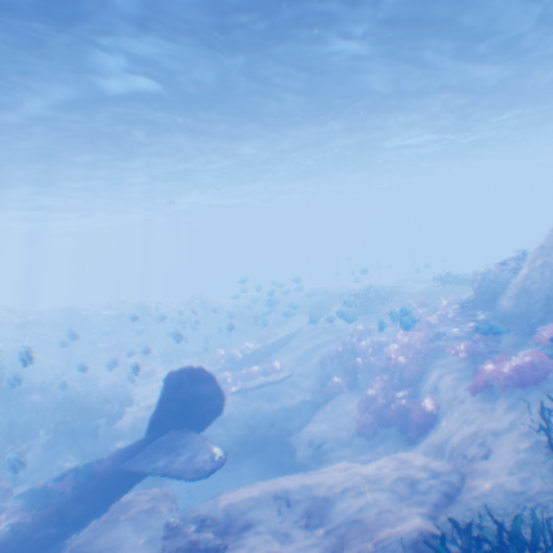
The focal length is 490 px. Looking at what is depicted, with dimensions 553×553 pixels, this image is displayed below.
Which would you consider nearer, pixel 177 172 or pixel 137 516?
pixel 137 516

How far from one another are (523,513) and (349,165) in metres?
40.0

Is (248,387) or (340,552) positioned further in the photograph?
(248,387)

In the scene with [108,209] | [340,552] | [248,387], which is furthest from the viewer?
[108,209]

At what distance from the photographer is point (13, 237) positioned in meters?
70.7

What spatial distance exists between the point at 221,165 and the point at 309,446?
25220 millimetres

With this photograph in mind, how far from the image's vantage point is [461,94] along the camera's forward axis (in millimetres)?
25145

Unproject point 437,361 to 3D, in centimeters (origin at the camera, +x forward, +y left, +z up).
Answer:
(1726, -593, -314)

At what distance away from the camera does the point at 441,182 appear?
2926 inches

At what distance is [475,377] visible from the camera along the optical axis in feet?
44.2

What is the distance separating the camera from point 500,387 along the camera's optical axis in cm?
1193

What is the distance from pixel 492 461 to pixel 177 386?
745 cm

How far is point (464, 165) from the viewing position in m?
56.3

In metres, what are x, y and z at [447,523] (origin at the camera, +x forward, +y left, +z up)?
(8.64, -3.20, -4.61)

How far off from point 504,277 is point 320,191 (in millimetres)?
46704

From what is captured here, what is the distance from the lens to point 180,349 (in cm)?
3673

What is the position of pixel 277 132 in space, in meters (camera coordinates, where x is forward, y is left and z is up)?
(29.22, -0.24, 8.32)

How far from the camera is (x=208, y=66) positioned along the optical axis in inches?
715

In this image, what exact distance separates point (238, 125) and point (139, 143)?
18.4ft

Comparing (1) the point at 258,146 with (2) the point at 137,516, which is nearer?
(2) the point at 137,516

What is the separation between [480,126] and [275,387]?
24.6 metres

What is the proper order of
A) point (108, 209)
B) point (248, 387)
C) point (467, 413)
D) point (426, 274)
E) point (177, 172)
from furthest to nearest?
point (426, 274) > point (108, 209) > point (177, 172) > point (248, 387) > point (467, 413)

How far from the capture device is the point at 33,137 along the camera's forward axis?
2484 centimetres
